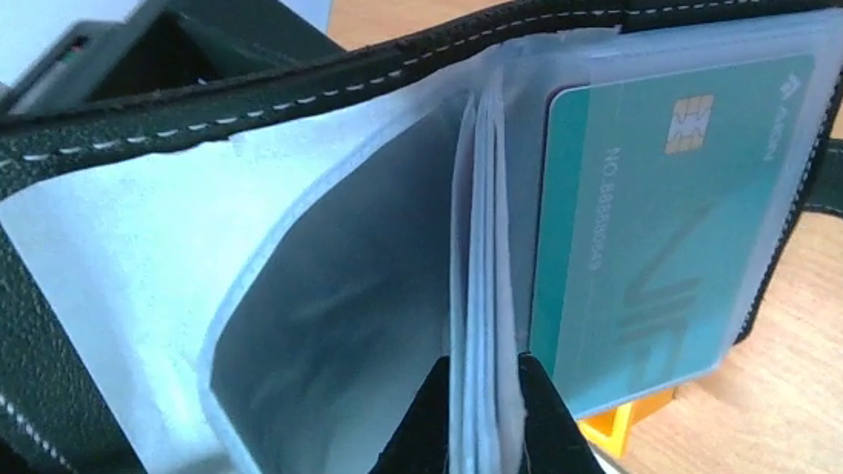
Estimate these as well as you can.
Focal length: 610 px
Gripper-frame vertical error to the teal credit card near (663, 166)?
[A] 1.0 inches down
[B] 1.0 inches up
[B]
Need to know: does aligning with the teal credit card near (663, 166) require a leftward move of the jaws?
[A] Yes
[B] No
[B]
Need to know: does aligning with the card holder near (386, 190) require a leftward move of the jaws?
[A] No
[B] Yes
[B]
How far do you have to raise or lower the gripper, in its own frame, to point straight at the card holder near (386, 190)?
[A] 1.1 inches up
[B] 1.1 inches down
[A]
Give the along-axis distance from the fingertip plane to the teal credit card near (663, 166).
1.1 inches
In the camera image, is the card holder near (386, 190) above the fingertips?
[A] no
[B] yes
[B]
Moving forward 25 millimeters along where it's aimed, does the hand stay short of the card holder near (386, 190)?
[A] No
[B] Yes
[A]
